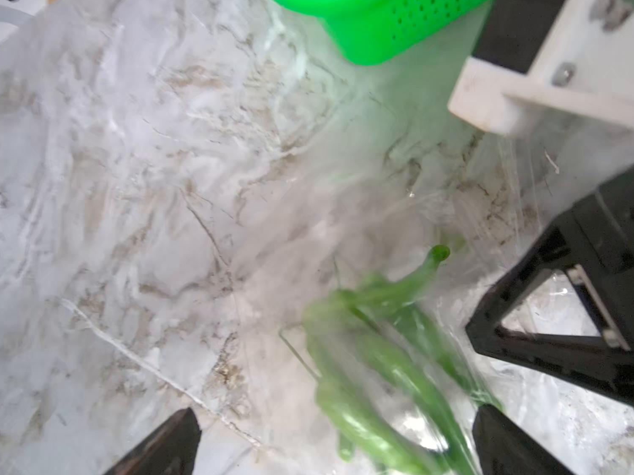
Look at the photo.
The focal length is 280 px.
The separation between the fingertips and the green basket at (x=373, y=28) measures 0.21 m.
